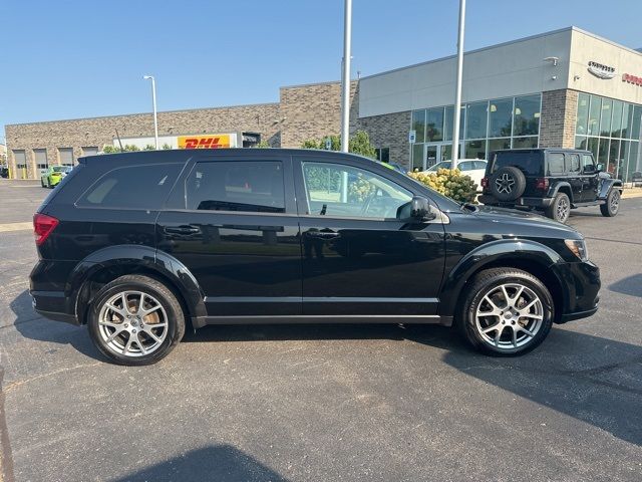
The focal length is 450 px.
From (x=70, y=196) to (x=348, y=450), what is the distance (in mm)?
3021

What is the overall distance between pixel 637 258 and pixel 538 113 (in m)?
15.2

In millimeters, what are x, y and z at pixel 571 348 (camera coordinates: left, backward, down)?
(-2279, -4062, 982)

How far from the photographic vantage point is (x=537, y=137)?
2086cm

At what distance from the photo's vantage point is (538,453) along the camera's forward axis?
2629mm

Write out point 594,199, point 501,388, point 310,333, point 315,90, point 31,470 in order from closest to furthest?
point 31,470
point 501,388
point 310,333
point 594,199
point 315,90

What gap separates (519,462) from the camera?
2.55m

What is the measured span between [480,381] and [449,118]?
23694 millimetres

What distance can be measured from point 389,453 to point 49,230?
316 cm

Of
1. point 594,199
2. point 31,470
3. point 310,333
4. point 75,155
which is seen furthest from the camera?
point 75,155

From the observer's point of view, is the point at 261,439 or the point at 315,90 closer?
the point at 261,439

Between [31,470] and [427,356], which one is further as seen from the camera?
[427,356]

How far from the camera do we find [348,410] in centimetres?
310

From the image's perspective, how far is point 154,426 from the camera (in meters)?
2.94

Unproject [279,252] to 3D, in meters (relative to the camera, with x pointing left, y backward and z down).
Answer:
(0.35, -3.70, 0.10)

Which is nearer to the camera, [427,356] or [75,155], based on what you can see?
[427,356]

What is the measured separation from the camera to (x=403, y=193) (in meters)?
3.84

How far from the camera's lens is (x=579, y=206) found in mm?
11977

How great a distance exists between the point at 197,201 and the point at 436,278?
6.99 feet

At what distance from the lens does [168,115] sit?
44812mm

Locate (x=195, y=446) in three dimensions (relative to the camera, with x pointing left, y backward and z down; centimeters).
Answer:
(77, -272, 125)

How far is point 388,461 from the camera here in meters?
2.57

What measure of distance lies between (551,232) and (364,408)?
2241 millimetres
